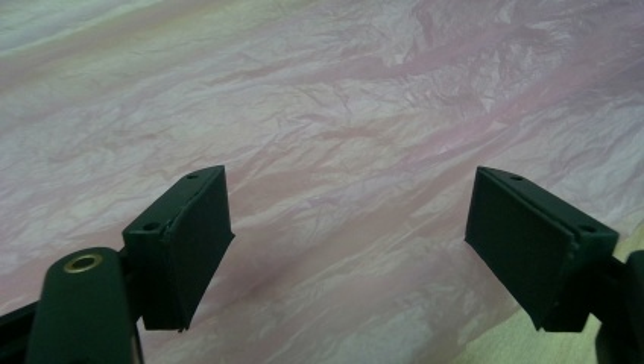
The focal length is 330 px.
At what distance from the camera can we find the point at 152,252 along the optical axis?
7.1cm

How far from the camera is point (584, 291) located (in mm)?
62

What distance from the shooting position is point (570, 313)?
64mm

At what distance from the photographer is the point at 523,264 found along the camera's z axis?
7.2cm

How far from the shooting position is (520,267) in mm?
73

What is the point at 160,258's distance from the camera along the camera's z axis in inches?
2.80

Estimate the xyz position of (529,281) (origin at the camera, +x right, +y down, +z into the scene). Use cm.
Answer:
(4.5, 2.2, 7.0)

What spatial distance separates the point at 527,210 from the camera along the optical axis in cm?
7.0

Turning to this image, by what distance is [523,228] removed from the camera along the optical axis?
0.235 ft

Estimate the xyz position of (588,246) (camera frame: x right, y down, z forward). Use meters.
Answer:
(0.048, 0.012, 0.058)

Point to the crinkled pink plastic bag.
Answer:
(342, 114)
